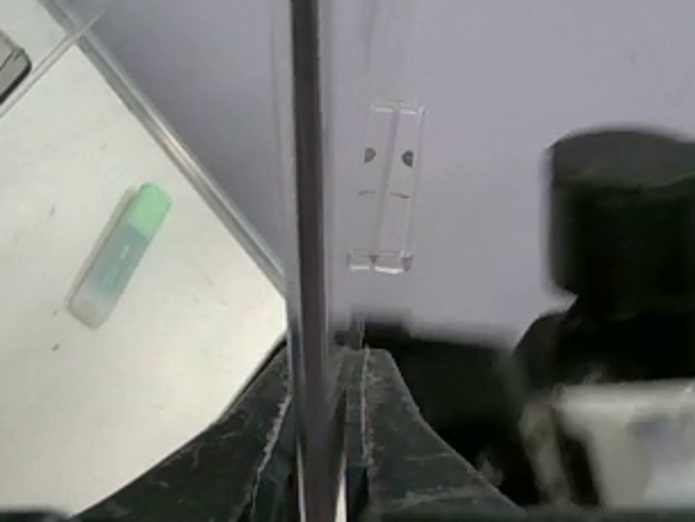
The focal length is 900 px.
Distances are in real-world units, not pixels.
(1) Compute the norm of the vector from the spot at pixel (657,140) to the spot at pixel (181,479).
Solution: 292 millimeters
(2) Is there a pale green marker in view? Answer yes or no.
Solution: yes
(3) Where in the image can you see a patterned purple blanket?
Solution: The camera can't see the patterned purple blanket from here.
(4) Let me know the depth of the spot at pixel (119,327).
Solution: 546 millimeters
